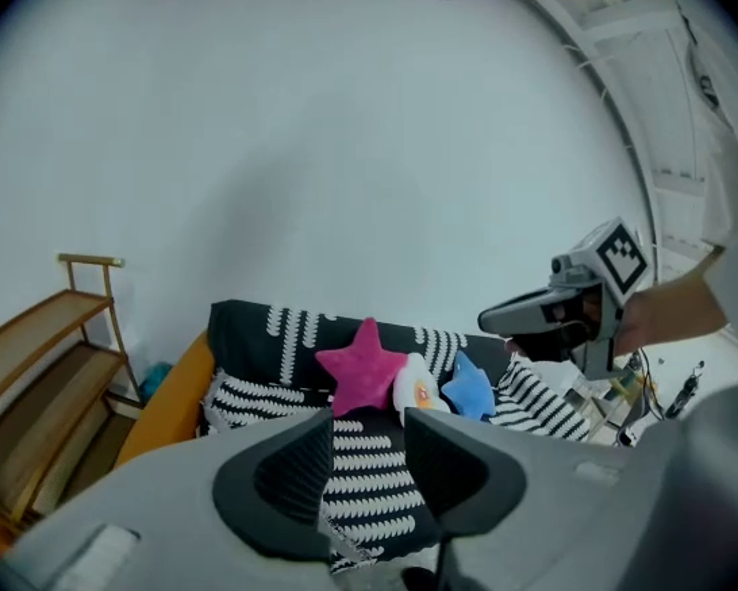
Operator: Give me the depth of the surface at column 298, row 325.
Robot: It's 719 millimeters away.
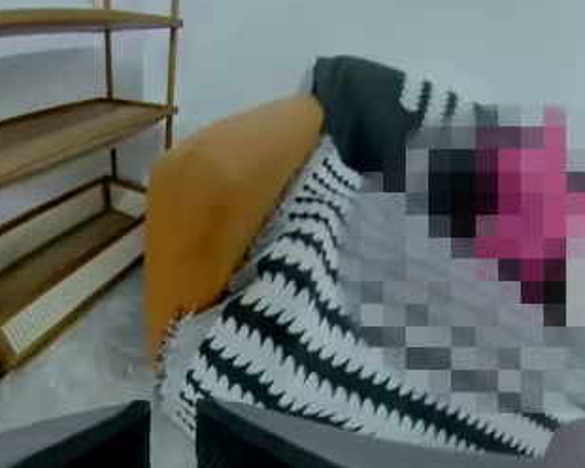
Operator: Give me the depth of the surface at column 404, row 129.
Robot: It's 713 millimeters away.
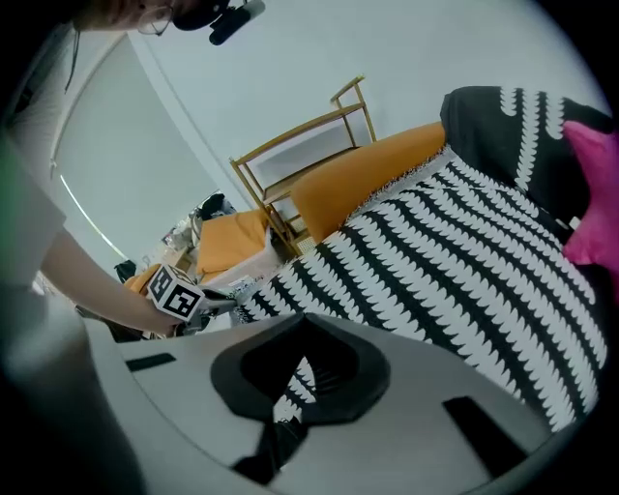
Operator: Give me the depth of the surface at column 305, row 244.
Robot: It's 863 millimeters away.
